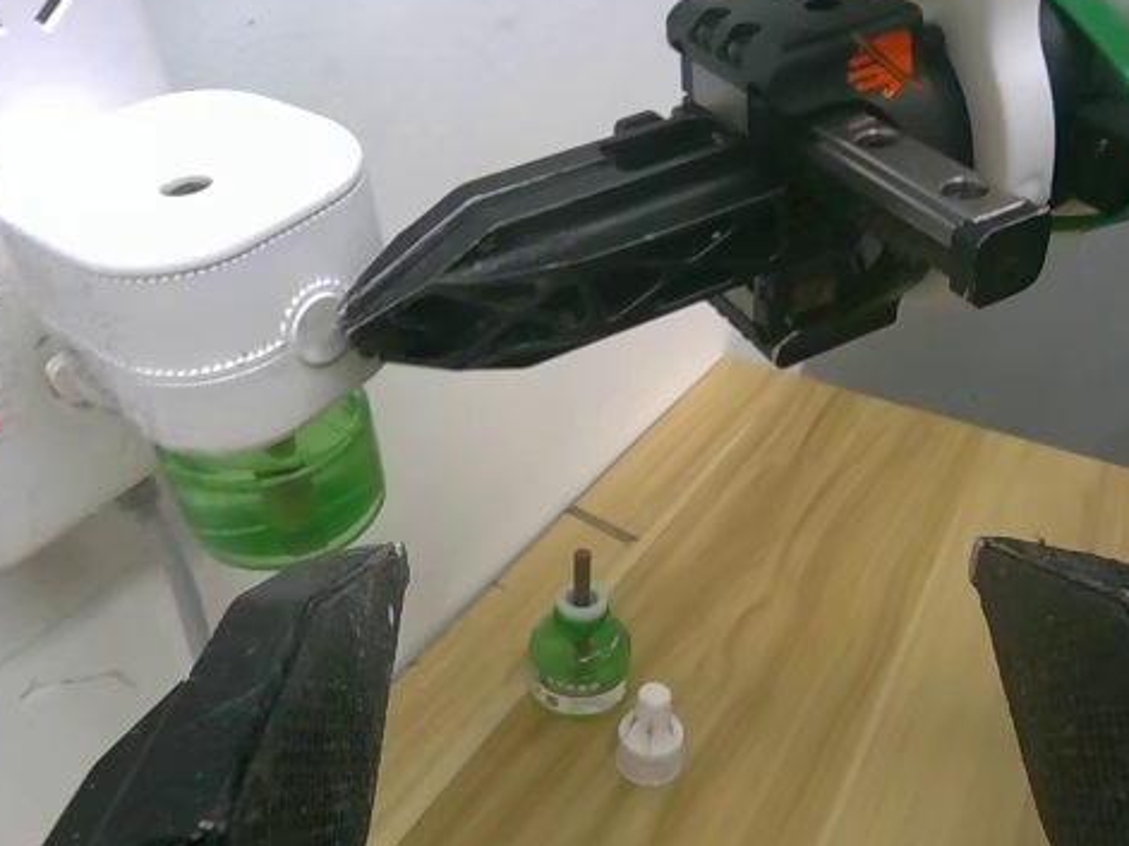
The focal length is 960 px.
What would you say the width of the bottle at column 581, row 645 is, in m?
0.040
